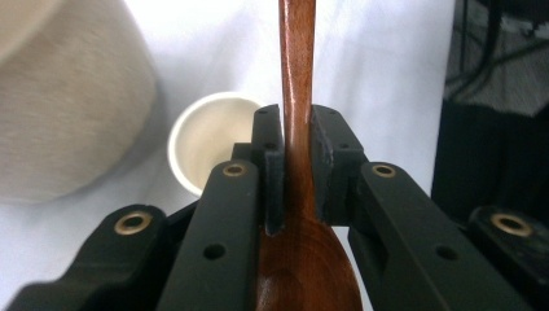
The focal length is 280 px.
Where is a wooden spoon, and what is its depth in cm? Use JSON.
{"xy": [306, 281], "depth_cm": 8.8}
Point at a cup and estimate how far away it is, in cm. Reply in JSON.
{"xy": [214, 123], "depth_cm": 17.2}
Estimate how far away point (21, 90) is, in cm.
11.8
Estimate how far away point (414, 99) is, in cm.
23.6
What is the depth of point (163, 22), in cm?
27.4
